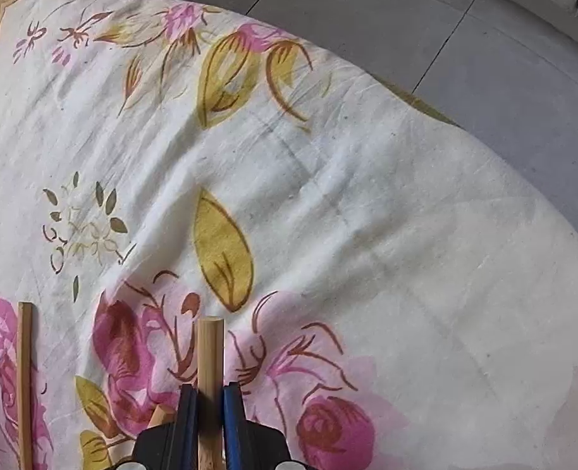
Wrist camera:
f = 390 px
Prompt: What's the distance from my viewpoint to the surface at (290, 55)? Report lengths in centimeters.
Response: Approximately 16.5 centimeters.

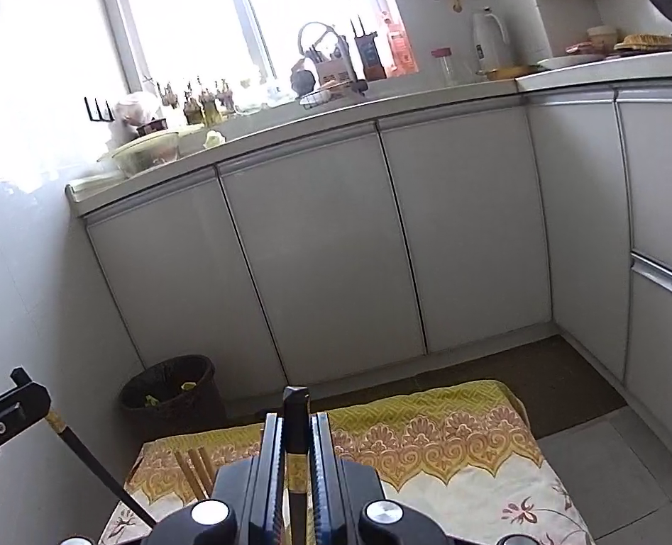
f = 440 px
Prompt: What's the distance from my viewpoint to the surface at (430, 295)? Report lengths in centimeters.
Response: Approximately 115.4 centimeters.

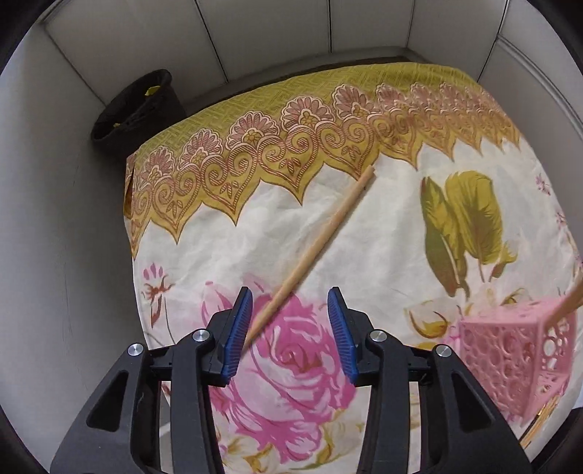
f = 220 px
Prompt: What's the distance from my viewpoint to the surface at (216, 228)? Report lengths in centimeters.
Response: Approximately 19.0 centimeters.

